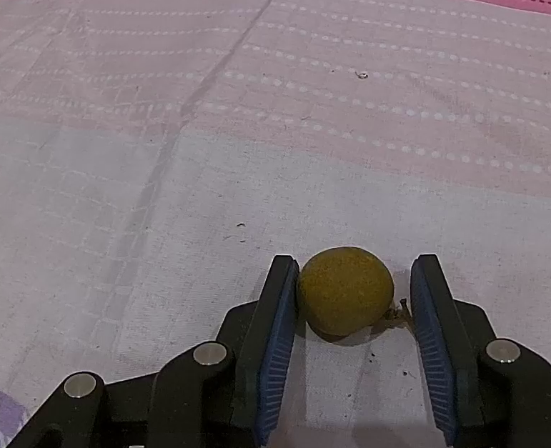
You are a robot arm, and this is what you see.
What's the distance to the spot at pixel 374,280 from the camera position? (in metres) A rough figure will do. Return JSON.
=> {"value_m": 0.11}
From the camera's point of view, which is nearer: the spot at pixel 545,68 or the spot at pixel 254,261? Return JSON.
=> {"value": "spot at pixel 254,261"}
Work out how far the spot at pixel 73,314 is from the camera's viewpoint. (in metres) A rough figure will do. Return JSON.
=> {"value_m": 0.14}
